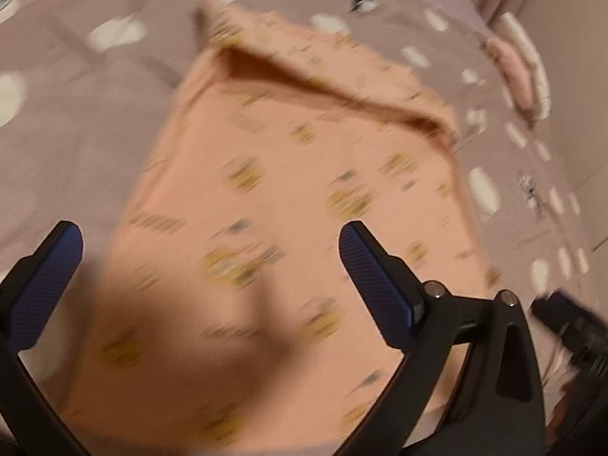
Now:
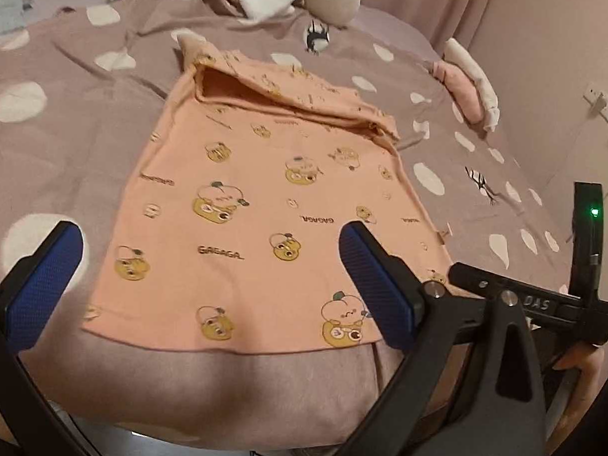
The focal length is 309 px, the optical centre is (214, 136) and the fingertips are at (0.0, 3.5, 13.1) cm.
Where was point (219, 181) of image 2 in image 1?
[244, 218]
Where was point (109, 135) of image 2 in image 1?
[97, 151]
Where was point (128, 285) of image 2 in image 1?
[116, 379]
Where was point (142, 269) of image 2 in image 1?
[134, 360]
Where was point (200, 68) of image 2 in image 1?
[224, 46]
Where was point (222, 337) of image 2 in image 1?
[230, 440]
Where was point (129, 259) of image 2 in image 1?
[117, 345]
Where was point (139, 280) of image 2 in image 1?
[130, 373]
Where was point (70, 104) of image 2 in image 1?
[51, 104]
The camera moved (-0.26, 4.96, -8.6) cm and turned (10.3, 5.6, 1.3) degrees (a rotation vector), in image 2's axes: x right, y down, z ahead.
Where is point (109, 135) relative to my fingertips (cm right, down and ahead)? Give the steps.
Same point in image 1: (97, 151)
Lens distortion: small
Corrected for the turn = (97, 151) rotated by (-10.3, -5.6, -1.3) degrees = (58, 213)
Disparity in y = 213 − 135 = 78 px
Pixels from centre = 213 − 136 = 77 px
Depth = (focal length × move down − pixels from centre × move ahead) ÷ disparity = (309 × 4.96 − 77 × (-8.6)) ÷ 78 = (1532.64 − (-662.2)) ÷ 78 = 2194.84 ÷ 78 = 28.1 cm
Right of the camera ≈ -10.0 cm
Down from the camera ≈ -0.1 cm
Offset = (right, down, depth) − fingertips = (-10.0, -0.1, 28.1) − (0.0, 3.5, 13.1) = (-10.0, -3.6, 15.0) cm
Is that point where the fingertips would close? no
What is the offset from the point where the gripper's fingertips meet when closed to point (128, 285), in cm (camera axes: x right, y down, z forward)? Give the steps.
Same point in image 1: (116, 379)
Lens distortion: too large to triangulate
Estimated depth ≈ 17.3 cm
Right of the camera ≈ -5.4 cm
Down from the camera ≈ 9.4 cm
Offset = (right, down, depth) − fingertips = (-5.4, 9.4, 17.3) − (0.0, 3.5, 13.1) = (-5.4, 5.9, 4.2) cm
Is that point where the fingertips would close? no
